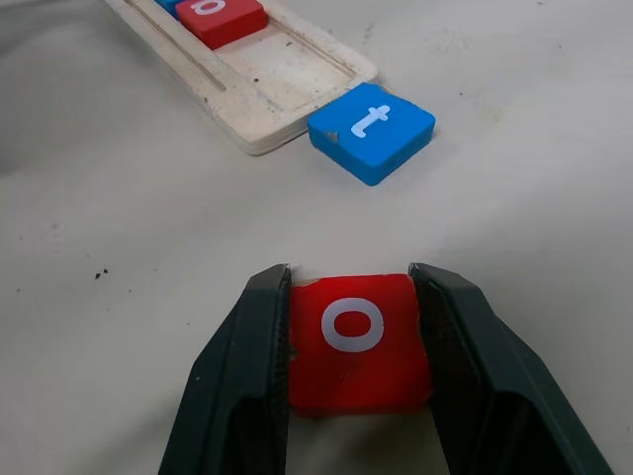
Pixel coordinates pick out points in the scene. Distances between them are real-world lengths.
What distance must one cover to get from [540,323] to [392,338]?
1.63 inches

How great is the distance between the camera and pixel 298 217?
0.124 meters

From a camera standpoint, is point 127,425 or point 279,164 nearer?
point 127,425

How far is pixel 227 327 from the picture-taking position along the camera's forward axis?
0.073m

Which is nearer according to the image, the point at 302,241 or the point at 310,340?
the point at 310,340

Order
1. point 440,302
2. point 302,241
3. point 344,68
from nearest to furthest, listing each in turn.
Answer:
point 440,302
point 302,241
point 344,68

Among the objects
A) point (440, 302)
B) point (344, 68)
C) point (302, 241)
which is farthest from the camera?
point (344, 68)

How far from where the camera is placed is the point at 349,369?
84mm

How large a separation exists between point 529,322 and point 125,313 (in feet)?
0.357

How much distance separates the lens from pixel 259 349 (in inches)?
2.56

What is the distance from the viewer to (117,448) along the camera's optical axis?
91mm

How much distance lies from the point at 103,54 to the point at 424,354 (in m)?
0.203

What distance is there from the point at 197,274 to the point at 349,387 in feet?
0.185

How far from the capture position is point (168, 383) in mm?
98

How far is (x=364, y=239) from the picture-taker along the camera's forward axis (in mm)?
116

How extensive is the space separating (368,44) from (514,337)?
147mm

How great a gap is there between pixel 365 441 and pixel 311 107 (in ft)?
0.352

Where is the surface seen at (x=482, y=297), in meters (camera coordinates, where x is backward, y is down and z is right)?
(-0.076, 0.012, 0.033)

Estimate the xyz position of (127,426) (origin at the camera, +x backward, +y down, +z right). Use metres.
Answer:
(-0.093, 0.046, -0.045)

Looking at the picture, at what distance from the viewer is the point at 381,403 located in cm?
8.0

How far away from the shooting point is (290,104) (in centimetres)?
15.1

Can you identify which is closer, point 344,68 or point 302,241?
point 302,241

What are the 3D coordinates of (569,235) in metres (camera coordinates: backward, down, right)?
(-0.110, -0.001, 0.073)
